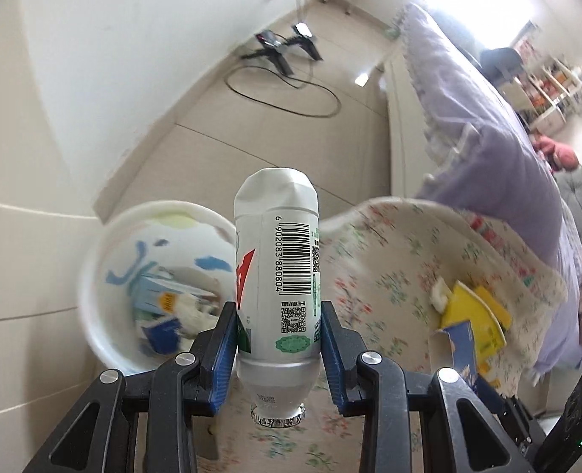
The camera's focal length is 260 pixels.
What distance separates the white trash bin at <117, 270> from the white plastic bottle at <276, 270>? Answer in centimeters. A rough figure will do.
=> 26
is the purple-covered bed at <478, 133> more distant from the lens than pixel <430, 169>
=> no
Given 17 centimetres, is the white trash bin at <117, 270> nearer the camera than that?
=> no
